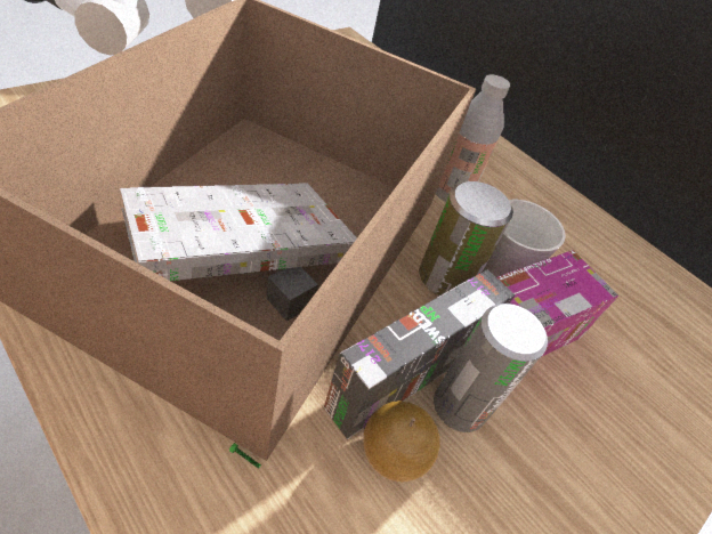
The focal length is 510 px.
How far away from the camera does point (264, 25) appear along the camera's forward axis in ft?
2.060

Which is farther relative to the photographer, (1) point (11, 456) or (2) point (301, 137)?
(1) point (11, 456)

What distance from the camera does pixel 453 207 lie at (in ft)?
1.658

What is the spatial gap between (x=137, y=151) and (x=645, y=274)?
2.106 feet

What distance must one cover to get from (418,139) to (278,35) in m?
0.212

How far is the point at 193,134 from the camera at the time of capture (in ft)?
2.103

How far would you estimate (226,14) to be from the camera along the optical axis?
59.3cm

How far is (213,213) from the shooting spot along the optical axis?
0.523 meters

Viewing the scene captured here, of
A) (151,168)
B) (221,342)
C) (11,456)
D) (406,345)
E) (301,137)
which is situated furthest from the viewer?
(11,456)

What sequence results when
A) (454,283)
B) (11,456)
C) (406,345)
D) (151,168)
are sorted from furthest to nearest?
(11,456) > (151,168) > (454,283) > (406,345)

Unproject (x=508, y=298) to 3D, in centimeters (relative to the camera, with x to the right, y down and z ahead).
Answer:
(13.9, 2.9, 47.0)

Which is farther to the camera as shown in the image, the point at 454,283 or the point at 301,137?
the point at 301,137

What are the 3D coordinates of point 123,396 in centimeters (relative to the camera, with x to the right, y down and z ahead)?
(-19.9, 11.1, 44.1)

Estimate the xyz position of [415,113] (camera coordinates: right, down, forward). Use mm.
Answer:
(71, -182, 611)

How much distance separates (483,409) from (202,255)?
0.278 meters

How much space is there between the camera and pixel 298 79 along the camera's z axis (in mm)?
654

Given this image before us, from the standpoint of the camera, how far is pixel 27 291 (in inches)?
16.92

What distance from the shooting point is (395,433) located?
404 millimetres

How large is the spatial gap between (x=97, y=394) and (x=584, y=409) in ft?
1.505

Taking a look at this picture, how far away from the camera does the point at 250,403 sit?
1.211 feet

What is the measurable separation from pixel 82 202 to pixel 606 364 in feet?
1.895

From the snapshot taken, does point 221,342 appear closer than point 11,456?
Yes

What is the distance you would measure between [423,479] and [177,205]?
0.352 m
